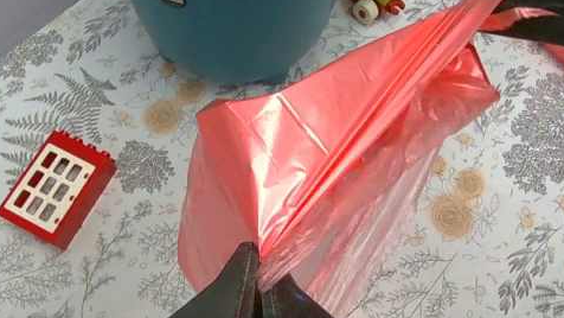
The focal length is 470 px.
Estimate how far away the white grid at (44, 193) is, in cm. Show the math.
Physical span: about 7.2 cm
Endpoints: (27, 220), (70, 155)
Span in the image = sqrt((70 - 27)^2 + (220 - 155)^2) = 78 px
Distance from the camera = focal length * physical span / span in the image = 470 * 7.2 / 78 = 43.4 cm
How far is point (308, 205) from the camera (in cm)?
13.3
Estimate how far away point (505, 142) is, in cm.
49.3
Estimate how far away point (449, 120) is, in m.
0.151
